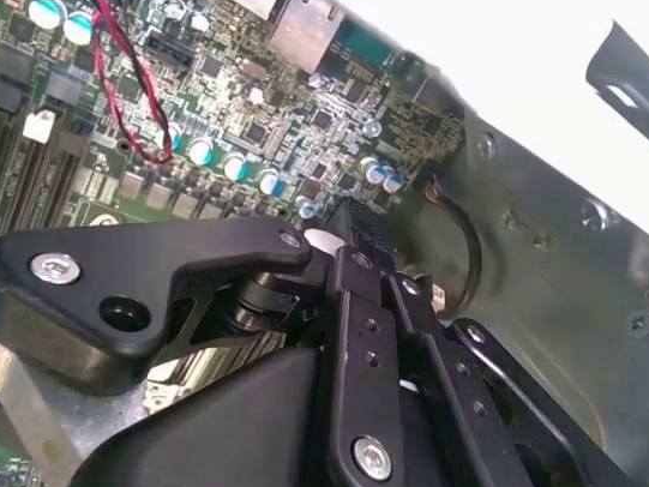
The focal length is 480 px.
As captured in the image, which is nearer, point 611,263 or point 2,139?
point 611,263

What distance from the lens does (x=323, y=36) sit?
0.14 m

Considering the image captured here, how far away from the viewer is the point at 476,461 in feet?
0.23

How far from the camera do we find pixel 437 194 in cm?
20.1

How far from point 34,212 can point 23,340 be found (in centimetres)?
13.3

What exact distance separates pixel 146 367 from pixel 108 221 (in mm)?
138

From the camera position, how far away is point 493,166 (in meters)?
0.14

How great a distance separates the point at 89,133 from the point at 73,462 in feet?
0.44

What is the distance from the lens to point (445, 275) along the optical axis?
19.0 centimetres

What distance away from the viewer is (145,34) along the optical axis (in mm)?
158

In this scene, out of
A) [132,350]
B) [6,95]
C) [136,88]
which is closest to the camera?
[132,350]

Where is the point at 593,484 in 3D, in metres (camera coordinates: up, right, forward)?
(-0.044, 0.049, 0.083)

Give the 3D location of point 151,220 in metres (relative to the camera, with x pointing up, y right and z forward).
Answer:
(0.009, -0.069, 0.191)

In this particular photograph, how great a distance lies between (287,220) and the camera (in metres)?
0.21

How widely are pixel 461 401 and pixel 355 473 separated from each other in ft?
0.10

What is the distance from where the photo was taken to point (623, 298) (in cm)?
12.3

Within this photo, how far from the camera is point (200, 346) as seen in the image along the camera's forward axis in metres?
0.10

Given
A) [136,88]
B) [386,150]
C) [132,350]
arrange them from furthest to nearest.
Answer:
[386,150] → [136,88] → [132,350]

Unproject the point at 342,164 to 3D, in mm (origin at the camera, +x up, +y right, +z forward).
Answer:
(33, 8, 199)

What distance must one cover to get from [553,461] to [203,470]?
0.235 feet

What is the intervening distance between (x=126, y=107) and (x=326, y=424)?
14.4 cm

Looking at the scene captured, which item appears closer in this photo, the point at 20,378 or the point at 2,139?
the point at 20,378

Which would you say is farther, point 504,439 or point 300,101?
point 300,101
